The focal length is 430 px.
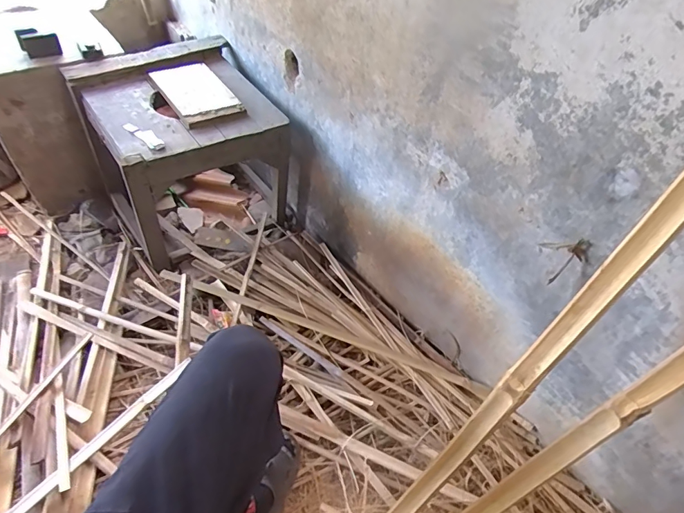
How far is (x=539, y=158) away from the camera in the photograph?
663 millimetres

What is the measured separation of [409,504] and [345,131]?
790 millimetres

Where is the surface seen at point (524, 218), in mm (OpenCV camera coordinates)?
(314, -65, 735)

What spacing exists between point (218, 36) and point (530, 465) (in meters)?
1.257

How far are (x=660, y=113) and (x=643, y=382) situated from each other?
1.099 ft

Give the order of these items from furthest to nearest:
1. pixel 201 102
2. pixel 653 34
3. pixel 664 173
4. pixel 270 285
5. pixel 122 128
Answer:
pixel 270 285 → pixel 201 102 → pixel 122 128 → pixel 664 173 → pixel 653 34

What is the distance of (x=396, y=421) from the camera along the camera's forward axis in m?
0.970

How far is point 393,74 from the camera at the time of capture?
2.684ft

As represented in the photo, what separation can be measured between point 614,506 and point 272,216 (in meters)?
1.108

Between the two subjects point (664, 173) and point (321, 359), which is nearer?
point (664, 173)

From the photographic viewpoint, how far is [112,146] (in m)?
0.969

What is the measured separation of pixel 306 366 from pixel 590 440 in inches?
24.87

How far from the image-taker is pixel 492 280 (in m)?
0.862

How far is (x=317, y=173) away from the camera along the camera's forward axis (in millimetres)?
1173

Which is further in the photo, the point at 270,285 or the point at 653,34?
the point at 270,285

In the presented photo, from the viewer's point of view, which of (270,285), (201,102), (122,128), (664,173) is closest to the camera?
(664,173)

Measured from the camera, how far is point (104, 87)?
101.5 cm

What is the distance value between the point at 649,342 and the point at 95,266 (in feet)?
4.078

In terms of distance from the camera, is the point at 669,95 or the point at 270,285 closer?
the point at 669,95

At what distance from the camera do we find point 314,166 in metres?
1.176

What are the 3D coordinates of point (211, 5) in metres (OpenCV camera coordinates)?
(-0.363, -0.698, 1.184)

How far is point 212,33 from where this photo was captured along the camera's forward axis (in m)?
1.237

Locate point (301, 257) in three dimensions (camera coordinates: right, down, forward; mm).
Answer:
(-120, 3, 1253)
